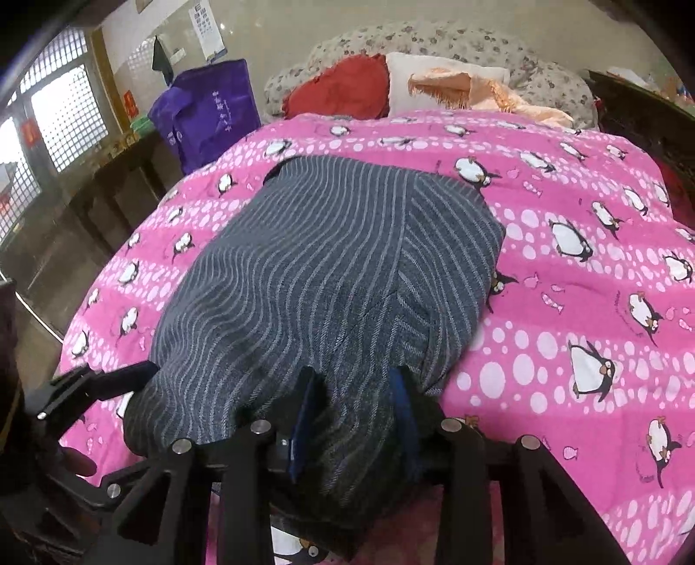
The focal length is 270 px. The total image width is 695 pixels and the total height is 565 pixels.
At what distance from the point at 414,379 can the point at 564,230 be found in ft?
0.775

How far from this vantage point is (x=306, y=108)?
0.729 metres

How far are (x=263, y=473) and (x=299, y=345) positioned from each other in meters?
0.080

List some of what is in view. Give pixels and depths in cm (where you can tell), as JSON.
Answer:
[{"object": "red pillow", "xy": [343, 87], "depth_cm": 67.0}, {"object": "purple bag", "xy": [209, 113], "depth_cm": 53.3}, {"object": "striped garment", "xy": [313, 278], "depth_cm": 15.1}, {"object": "pink bed", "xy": [587, 270]}]

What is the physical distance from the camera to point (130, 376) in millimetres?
137

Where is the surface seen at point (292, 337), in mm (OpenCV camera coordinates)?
(-31, 17, 140)

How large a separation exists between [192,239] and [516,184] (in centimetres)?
42.1

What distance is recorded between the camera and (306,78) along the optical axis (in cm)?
77.0

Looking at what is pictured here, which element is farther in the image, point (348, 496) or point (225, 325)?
point (225, 325)

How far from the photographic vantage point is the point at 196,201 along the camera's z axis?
15.30 inches

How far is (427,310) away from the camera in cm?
13.9

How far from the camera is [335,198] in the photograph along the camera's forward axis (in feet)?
0.691

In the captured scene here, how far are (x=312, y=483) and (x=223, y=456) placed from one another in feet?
0.149

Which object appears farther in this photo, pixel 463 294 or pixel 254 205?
pixel 254 205

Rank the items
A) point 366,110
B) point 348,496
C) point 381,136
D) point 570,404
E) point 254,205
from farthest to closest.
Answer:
point 366,110 > point 381,136 > point 254,205 > point 570,404 > point 348,496

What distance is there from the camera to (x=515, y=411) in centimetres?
13.8

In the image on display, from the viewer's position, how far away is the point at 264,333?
0.469 ft

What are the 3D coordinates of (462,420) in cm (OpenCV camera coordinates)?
(6.8, 6.9, 14.2)
